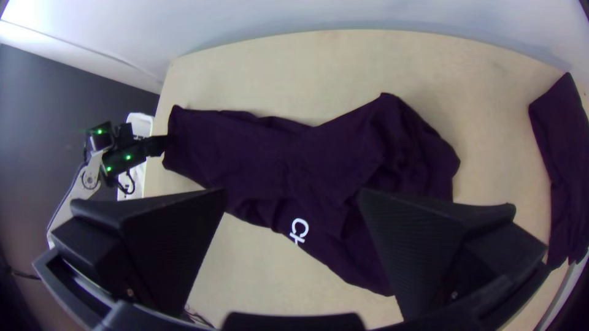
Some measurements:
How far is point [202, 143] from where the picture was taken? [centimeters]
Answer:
43.3 cm.
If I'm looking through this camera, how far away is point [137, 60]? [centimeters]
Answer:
63.8 cm.
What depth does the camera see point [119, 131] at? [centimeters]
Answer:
35.9 cm.
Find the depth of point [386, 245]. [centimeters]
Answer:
7.6 cm.
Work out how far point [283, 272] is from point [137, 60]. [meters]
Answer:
0.900 m.
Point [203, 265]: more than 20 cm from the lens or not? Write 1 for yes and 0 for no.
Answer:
1
